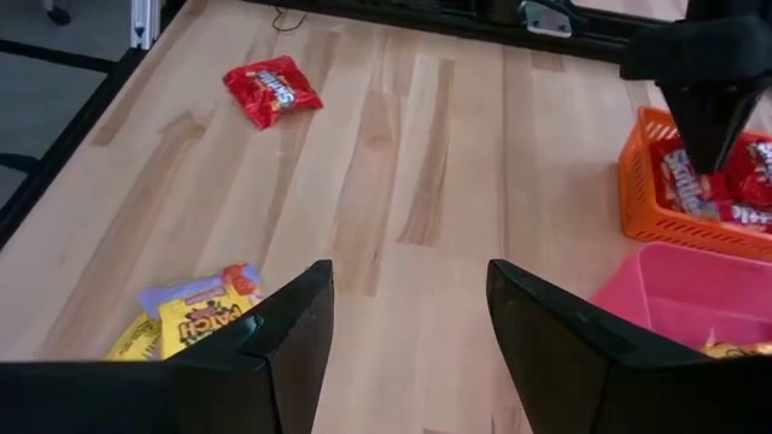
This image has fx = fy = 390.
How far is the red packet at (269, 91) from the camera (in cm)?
39.0
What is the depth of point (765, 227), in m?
0.309
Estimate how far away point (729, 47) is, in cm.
19.0
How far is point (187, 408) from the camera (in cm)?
3.7
